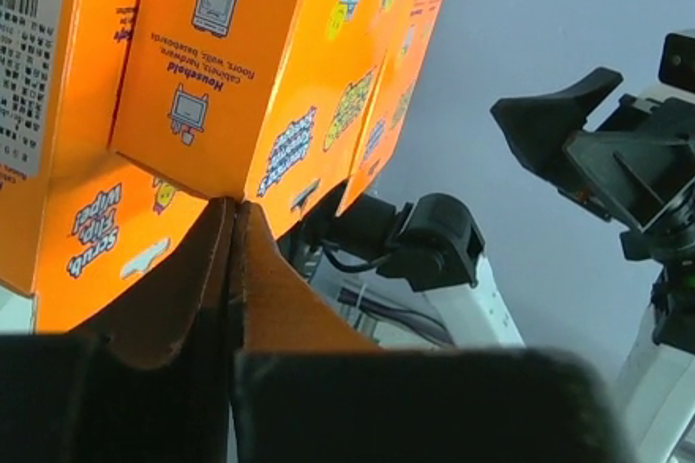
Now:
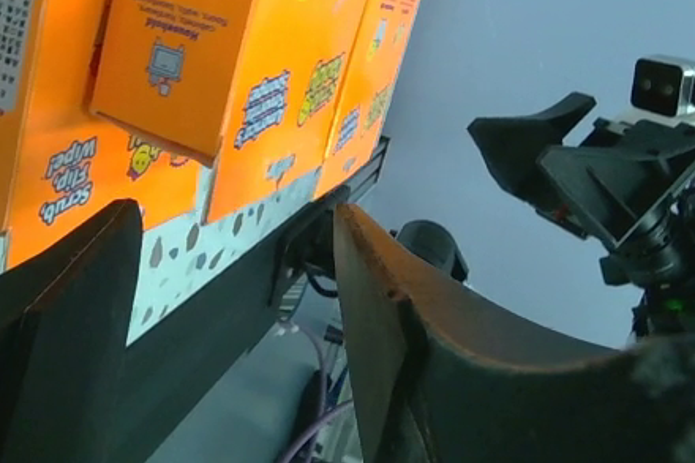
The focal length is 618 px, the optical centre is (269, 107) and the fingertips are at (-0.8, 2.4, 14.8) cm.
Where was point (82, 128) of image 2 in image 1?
[107, 178]
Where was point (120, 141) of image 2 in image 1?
[144, 183]
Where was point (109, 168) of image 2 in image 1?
[135, 209]
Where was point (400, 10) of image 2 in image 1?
[427, 9]
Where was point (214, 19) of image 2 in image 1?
[240, 70]
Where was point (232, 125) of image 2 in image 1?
[256, 176]
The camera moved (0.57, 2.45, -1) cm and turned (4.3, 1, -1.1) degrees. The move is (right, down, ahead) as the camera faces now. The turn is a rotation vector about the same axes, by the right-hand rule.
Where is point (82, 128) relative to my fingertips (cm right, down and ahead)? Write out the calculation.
Same point in image 1: (107, 178)
Lens distortion: small
With the camera's turn undone = (107, 178) rotated by (-4.3, -1, 1.1) degrees = (92, 223)
Disparity in y = 223 - 128 = 95 px
Pixels from centre = 223 - 107 = 116 px
Depth = (focal length * move down - pixels from centre * move ahead) / disparity = (618 * 2.45 - 116 * (-1)) / 95 = (1514.1 - (-116)) / 95 = 1630.1 / 95 = 17.2 cm
Right of the camera = (x - centre x) * depth / focal length = (82 - 269) * 17.2 / 618 = -5.2 cm
Down from the camera = (y - centre y) * depth / focal length = (128 - 107) * 17.2 / 618 = 0.6 cm
From the fingertips = (right, down, depth) - fingertips = (-5.2, 0.6, 17.2) - (-0.8, 2.4, 14.8) = (-4.4, -1.8, 2.4) cm
If I closed now, would that point be between the fingertips? no
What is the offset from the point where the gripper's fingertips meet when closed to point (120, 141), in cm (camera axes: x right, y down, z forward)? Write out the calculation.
Same point in image 1: (144, 183)
Lens distortion: small
With the camera's turn undone = (144, 183) rotated by (-4.3, -1, 1.1) degrees = (129, 228)
Disparity in y = 228 - 141 = 87 px
Pixels from centre = 228 - 107 = 121 px
Depth = (focal length * move down - pixels from centre * move ahead) / disparity = (618 * 2.45 - 121 * (-1)) / 87 = (1514.1 - (-121)) / 87 = 1635.1 / 87 = 18.8 cm
Right of the camera = (x - centre x) * depth / focal length = (120 - 269) * 18.8 / 618 = -4.5 cm
Down from the camera = (y - centre y) * depth / focal length = (141 - 107) * 18.8 / 618 = 1.0 cm
From the fingertips = (right, down, depth) - fingertips = (-4.5, 1.0, 18.8) - (-0.8, 2.4, 14.8) = (-3.7, -1.4, 4.0) cm
If I closed now, would that point be between the fingertips? no
